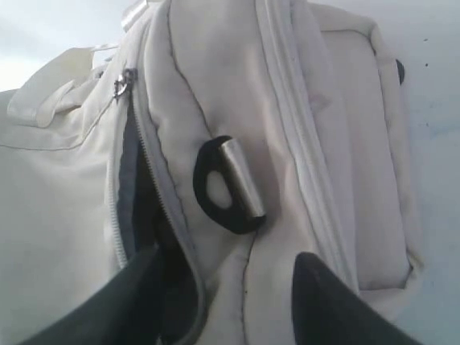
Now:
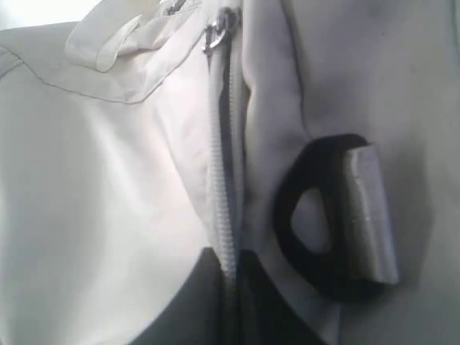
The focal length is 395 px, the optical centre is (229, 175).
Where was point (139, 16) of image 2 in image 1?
[72, 80]
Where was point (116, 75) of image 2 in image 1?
[56, 128]
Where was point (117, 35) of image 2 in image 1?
[54, 97]
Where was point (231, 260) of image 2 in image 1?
moved
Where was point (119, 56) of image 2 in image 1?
[57, 113]
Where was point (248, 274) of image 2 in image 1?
on the gripper
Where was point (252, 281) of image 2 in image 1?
on the gripper
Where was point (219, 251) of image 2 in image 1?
moved
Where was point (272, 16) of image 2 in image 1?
[164, 63]
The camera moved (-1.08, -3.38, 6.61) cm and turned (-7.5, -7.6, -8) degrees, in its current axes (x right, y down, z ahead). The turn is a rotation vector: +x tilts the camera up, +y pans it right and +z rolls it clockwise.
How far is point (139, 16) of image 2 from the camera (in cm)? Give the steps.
In image 1: (72, 80)
Lens distortion: small
With the camera's turn undone = (72, 80) rotated by (7.5, 7.6, 8) degrees = (143, 11)
Disparity in y = 11 - 16 = -5 px, too small to triangulate
Estimated depth ≈ 41.8 cm
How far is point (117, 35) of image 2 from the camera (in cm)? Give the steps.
In image 1: (54, 97)
Lens distortion: small
With the camera's turn undone = (54, 97) rotated by (7.5, 7.6, 8) degrees = (124, 27)
Disparity in y = 27 - 35 = -8 px, too small to triangulate
Estimated depth ≈ 39.6 cm
